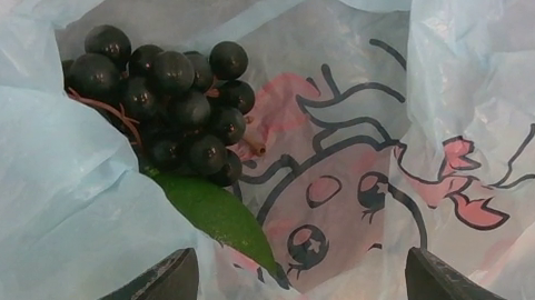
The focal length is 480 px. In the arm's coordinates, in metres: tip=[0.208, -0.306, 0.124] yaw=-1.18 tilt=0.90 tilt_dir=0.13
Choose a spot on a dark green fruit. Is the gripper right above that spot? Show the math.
Dark green fruit: pixel (229, 56)
Where the gripper would land: (237, 233)
Offset right in the picture: about -0.006 m
Offset up in the picture: about 0.087 m
Picture right, in the arm's axes = (cos(yaw), sin(yaw)) = (cos(-1.18), sin(-1.18)) = (0.381, -0.925)
Picture up, in the arm's axes = (-sin(yaw), cos(yaw)) = (0.925, 0.381)
Move = offset right * picture right + offset up * picture up = -0.006 * (0.381, -0.925) + 0.087 * (0.925, 0.381) = (0.078, 0.039) m
New position = tip + move = (0.208, -0.306) + (0.078, 0.039) = (0.286, -0.267) m
Length of the move = sqrt(0.078^2 + 0.039^2) = 0.087 m
Lined up (within 0.02 m)? 0.087 >= 0.02, so no
